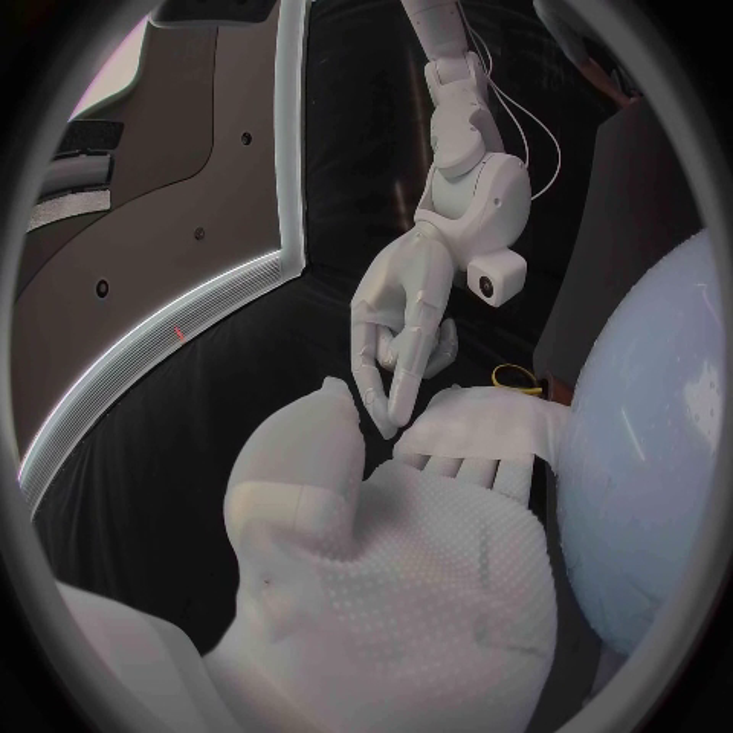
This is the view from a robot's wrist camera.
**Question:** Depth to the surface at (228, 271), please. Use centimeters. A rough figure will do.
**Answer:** 107 centimeters or so.

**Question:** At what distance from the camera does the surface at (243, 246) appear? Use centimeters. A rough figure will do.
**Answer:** Looks like 109 centimeters.

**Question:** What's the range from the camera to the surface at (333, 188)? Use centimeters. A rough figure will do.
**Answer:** Approximately 116 centimeters.

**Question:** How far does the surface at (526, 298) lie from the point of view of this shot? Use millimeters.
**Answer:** The surface at (526, 298) sits about 812 millimeters away.

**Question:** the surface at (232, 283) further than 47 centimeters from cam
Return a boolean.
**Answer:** true

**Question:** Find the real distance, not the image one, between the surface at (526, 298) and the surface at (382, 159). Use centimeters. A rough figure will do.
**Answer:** ~95 centimeters

